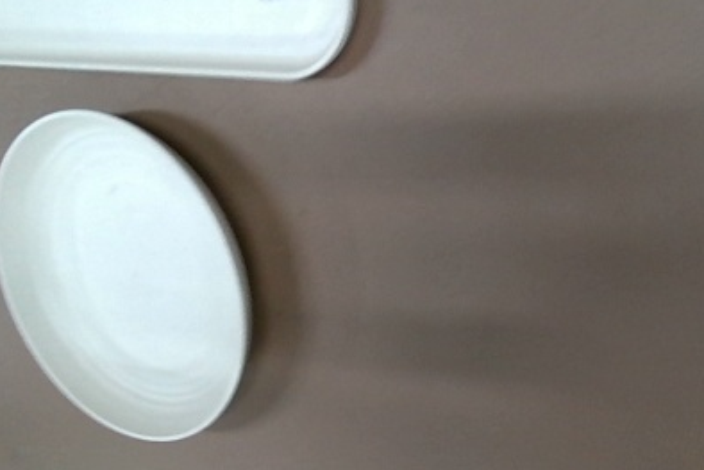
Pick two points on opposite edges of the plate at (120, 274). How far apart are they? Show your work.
Real span ≈ 19.5 cm
Edges: (43, 117), (199, 429)
Span in the image = √((199 − 43)² + (429 − 117)²) = 349 px
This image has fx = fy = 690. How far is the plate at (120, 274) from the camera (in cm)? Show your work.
Distance from the camera = focal length × real span / span in the image = 690 × 19.5 / 349 = 38.6 cm
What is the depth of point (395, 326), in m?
0.35
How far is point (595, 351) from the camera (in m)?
0.30
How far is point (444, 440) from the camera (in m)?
0.35
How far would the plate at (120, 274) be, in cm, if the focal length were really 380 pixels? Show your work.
Distance from the camera = focal length × real span / span in the image = 380 × 19.5 / 349 = 21.2 cm
